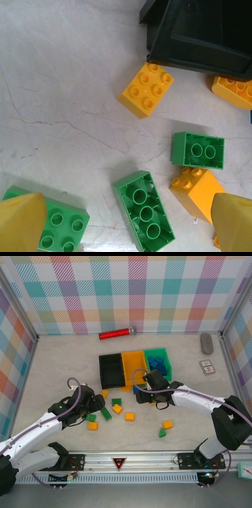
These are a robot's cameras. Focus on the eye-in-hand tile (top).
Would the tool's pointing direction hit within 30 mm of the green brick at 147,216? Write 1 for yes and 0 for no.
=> 0
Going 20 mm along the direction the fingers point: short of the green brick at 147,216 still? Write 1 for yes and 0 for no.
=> 1
